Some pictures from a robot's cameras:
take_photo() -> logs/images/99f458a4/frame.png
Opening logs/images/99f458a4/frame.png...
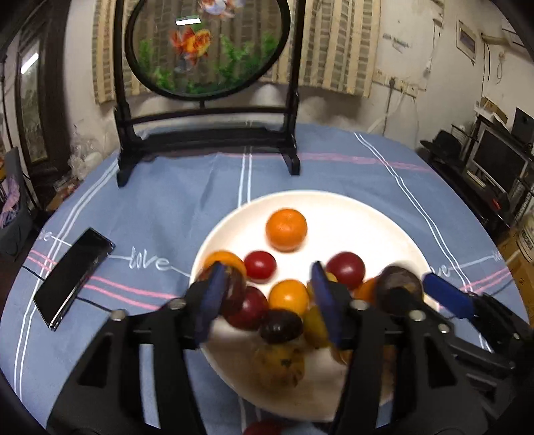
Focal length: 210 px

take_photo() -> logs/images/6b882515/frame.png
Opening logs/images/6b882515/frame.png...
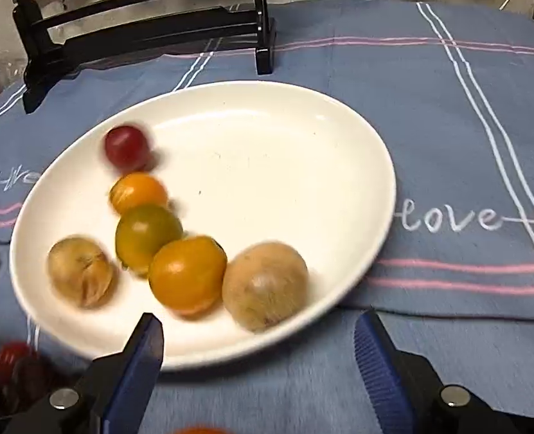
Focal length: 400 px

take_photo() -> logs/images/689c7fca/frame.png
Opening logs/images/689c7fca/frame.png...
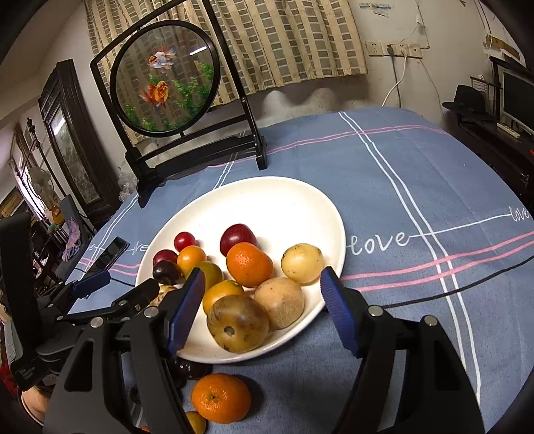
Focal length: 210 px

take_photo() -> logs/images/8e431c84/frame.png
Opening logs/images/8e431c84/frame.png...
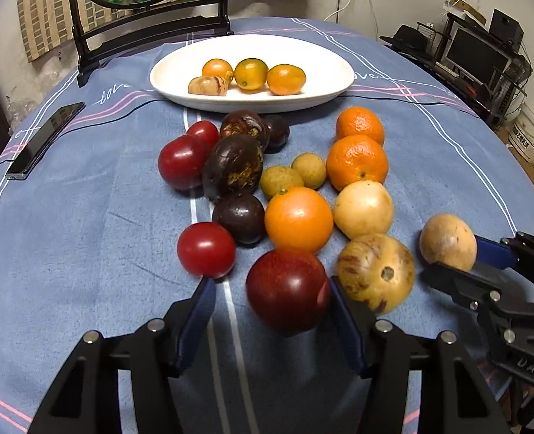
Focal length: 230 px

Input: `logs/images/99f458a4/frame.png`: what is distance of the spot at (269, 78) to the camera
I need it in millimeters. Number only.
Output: 813
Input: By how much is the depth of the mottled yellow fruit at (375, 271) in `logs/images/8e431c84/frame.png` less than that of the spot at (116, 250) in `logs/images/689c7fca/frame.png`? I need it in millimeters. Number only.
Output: 239
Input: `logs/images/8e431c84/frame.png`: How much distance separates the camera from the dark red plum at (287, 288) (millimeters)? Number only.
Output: 89
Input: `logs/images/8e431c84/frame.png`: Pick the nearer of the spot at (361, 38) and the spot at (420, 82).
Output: spot at (420, 82)
